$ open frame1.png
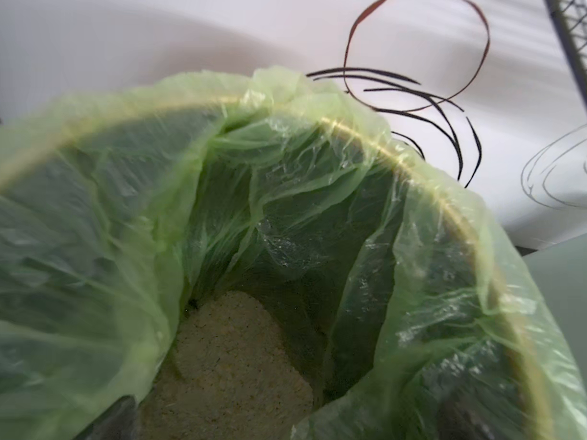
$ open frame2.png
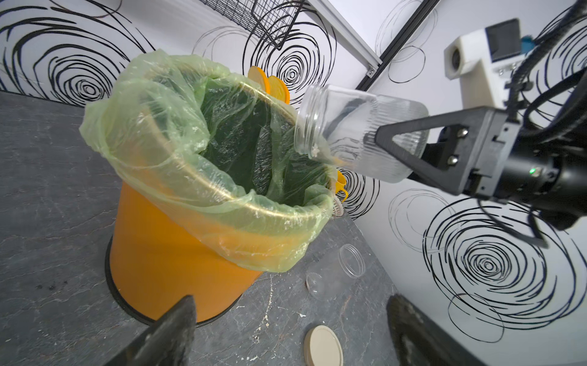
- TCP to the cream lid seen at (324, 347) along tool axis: 0.152 meters
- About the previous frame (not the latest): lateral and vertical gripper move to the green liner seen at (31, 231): left 0.088 meters, then up 0.037 meters
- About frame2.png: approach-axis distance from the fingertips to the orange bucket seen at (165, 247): 0.092 meters
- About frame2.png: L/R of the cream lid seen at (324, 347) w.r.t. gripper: right
